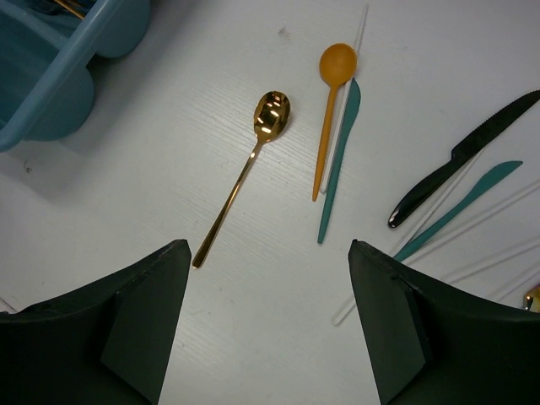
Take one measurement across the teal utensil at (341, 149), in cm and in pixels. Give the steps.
True size: about 18.1 cm
Edge pixels: (320, 243), (357, 84)
Size in pixels = sqrt((357 - 320)^2 + (243 - 84)^2) = 163 px
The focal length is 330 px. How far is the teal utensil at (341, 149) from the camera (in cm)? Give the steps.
Distance from the camera = focal length * true size / size in pixels = 330 * 18.1 / 163 = 36.6 cm
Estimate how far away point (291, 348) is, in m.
0.321
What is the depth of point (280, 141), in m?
0.367
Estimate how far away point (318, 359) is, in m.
0.315
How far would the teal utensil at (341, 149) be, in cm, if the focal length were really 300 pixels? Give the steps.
Distance from the camera = focal length * true size / size in pixels = 300 * 18.1 / 163 = 33.3 cm
